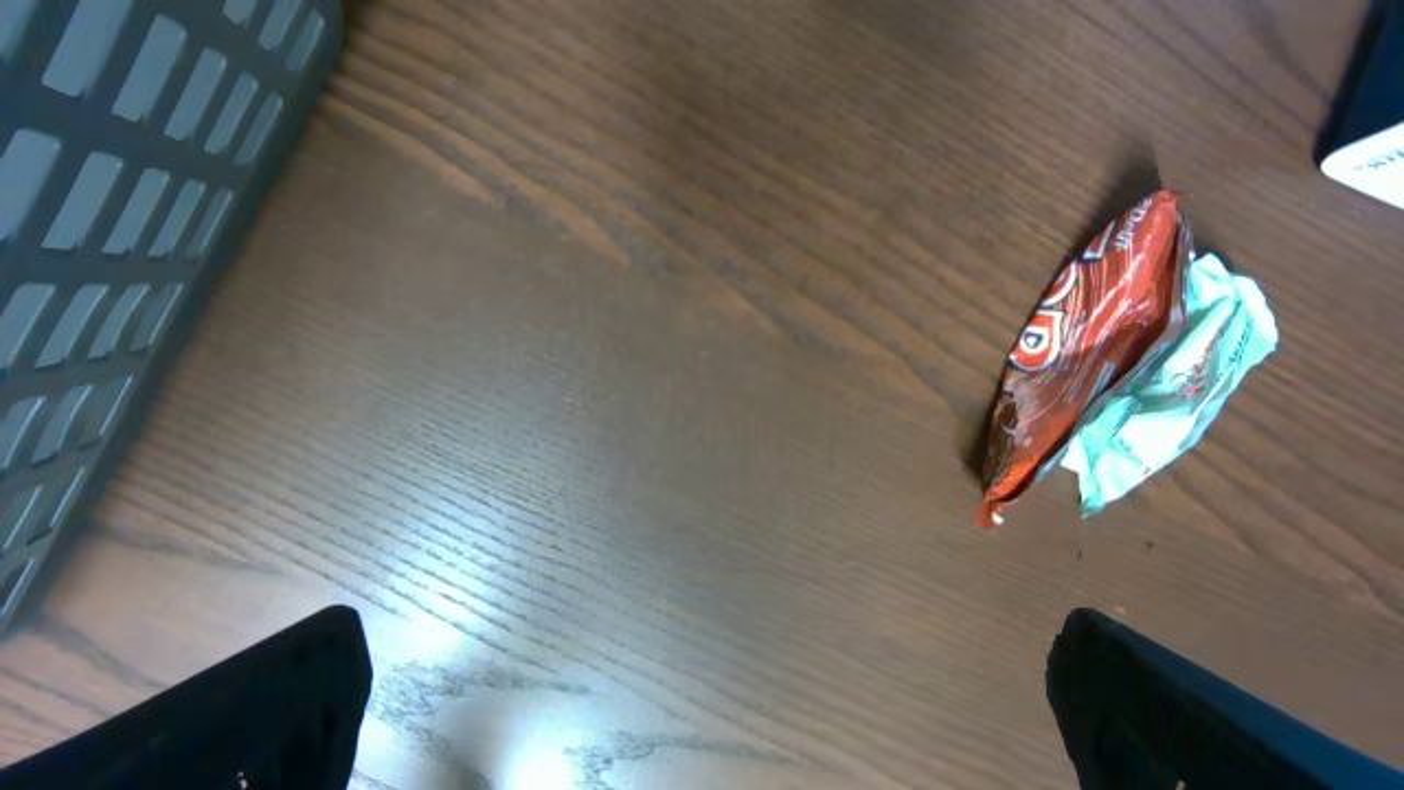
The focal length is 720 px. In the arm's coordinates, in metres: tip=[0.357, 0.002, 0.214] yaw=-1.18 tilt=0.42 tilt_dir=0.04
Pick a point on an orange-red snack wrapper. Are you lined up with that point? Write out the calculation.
Orange-red snack wrapper: at (1108, 310)
Spot straight below the gripper: (628, 439)
Error right in the picture ~ 0.208 m
Error up in the picture ~ 0.059 m
Picture right, in the arm's axes = (cos(yaw), sin(yaw)) = (cos(-1.18), sin(-1.18)) = (0.381, -0.925)
Picture up, in the arm's axes = (-sin(yaw), cos(yaw)) = (0.925, 0.381)
Move = error right * picture right + error up * picture up = 0.208 * (0.381, -0.925) + 0.059 * (0.925, 0.381) = (0.134, -0.170) m
Goal = tip + move = (0.357, 0.002) + (0.134, -0.170) = (0.491, -0.168) m
Length of the move = sqrt(0.134**2 + (-0.170)**2) = 0.216 m
Lined up (within 0.02 m)? 0.216 >= 0.02, so no
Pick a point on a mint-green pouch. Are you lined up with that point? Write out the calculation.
Mint-green pouch: at (1148, 420)
Spot straight below the gripper: (628, 439)
Error right in the picture ~ 0.218 m
Error up in the picture ~ 0.012 m
Picture right, in the arm's axes = (cos(yaw), sin(yaw)) = (cos(-1.18), sin(-1.18)) = (0.381, -0.925)
Picture up, in the arm's axes = (-sin(yaw), cos(yaw)) = (0.925, 0.381)
Move = error right * picture right + error up * picture up = 0.218 * (0.381, -0.925) + 0.012 * (0.925, 0.381) = (0.094, -0.197) m
Goal = tip + move = (0.357, 0.002) + (0.094, -0.197) = (0.451, -0.195) m
Length of the move = sqrt(0.094**2 + (-0.197)**2) = 0.218 m
Lined up (within 0.02 m)? 0.218 >= 0.02, so no
